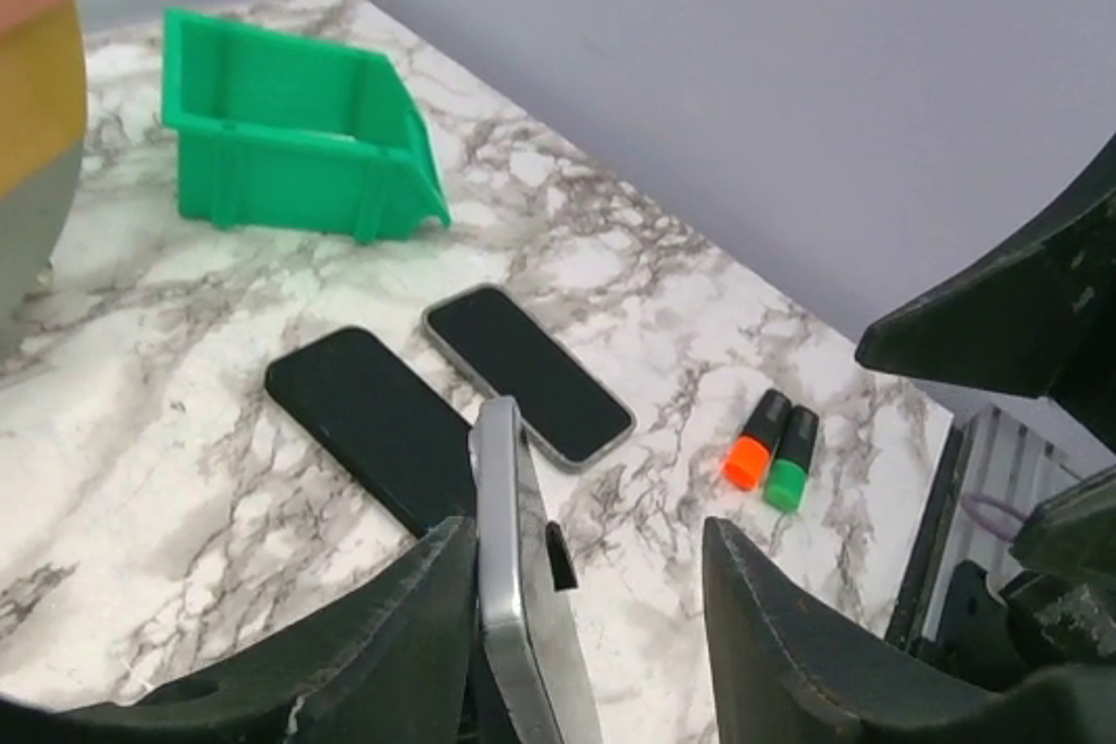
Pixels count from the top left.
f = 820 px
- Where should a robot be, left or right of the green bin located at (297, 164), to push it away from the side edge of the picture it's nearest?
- left
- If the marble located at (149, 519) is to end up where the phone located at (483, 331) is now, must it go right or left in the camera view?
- right
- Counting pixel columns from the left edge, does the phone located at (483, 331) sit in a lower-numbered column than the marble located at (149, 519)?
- no
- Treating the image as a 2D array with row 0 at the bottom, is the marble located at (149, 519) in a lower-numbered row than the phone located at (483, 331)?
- yes
